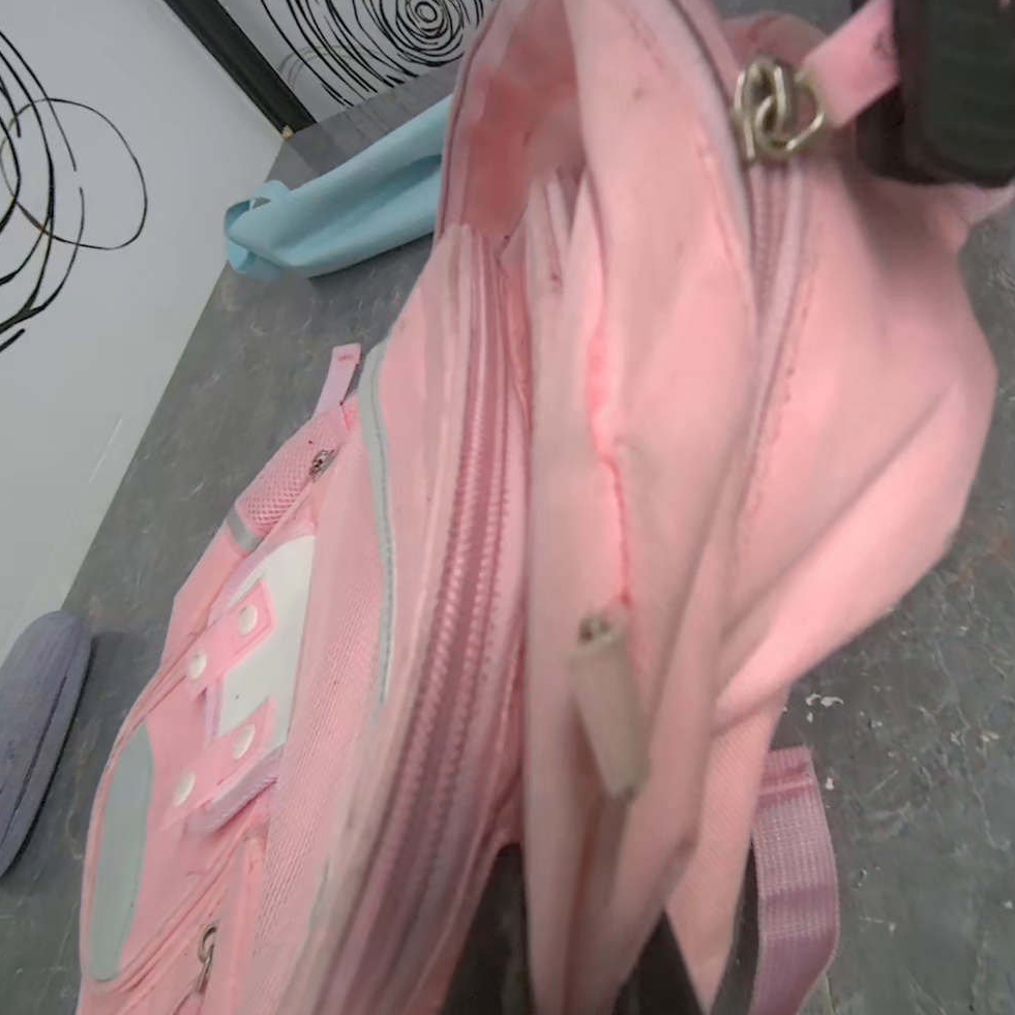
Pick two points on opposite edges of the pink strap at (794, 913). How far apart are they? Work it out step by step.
Real span ≈ 2.7 cm
Edge pixels: (758, 908), (839, 920)
Span in the image = √((839 − 758)² + (920 − 908)²) = 82 px
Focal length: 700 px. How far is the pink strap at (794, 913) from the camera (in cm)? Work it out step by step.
Depth = focal length × real span / span in the image = 700 × 2.7 / 82 = 23.0 cm
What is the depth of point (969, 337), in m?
0.12
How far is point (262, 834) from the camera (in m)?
0.27
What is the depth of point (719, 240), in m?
0.09
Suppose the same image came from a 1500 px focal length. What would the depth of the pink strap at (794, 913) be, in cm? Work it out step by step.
Depth = focal length × real span / span in the image = 1500 × 2.7 / 82 = 49.4 cm
